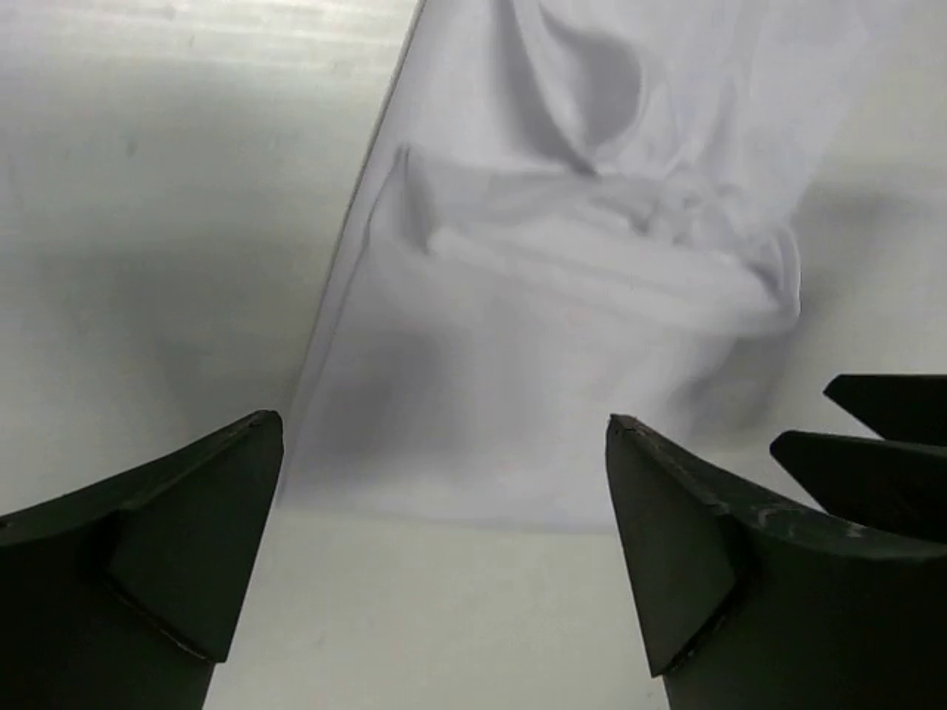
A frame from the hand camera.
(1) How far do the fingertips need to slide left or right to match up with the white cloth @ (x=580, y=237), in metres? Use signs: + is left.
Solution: -0.053
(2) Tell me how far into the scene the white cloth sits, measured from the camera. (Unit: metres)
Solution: 0.240
